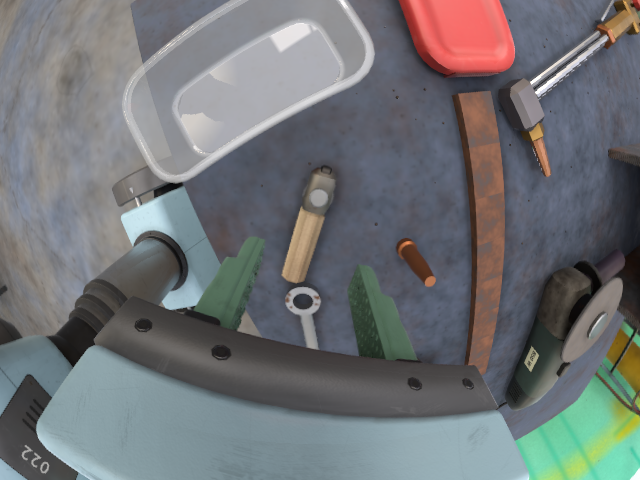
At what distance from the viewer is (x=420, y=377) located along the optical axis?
0.204 feet

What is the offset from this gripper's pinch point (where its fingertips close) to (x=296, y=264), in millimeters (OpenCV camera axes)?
(-13, 5, 64)

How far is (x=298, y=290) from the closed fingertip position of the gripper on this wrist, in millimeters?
94

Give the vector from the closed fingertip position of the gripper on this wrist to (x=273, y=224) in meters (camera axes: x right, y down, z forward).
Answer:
(-0.034, -0.029, 0.072)

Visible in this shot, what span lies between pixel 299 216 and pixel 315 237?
0.02m

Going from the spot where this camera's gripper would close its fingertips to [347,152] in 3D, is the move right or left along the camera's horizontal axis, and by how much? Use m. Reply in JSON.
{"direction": "right", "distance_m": 0.029}

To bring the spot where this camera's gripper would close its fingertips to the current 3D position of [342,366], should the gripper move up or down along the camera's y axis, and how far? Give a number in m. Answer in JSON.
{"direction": "down", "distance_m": 0.017}

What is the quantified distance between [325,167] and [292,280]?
99mm

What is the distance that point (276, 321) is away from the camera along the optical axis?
265 mm

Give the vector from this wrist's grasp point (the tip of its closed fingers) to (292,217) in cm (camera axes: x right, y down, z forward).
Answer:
(-1.7, -3.5, 7.0)

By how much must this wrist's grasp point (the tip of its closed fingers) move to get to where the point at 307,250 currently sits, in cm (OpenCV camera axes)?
(-0.3, -0.7, 6.0)

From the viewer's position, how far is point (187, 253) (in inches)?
26.65

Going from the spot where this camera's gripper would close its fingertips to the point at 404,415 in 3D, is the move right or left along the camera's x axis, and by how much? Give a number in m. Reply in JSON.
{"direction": "right", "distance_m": 0.027}

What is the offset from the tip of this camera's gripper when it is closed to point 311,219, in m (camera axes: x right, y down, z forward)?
(0.000, -0.031, 0.049)

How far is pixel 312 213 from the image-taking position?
0.658 feet

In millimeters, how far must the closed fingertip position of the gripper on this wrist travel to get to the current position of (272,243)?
87

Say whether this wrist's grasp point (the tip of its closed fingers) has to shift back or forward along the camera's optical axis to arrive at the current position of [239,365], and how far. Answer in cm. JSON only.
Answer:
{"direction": "back", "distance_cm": 10.0}

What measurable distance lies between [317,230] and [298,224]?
16 millimetres

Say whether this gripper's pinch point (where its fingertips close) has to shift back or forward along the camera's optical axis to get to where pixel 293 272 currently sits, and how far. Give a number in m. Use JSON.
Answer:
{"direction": "forward", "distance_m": 0.067}

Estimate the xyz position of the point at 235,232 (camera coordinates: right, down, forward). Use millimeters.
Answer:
(-76, -7, 226)
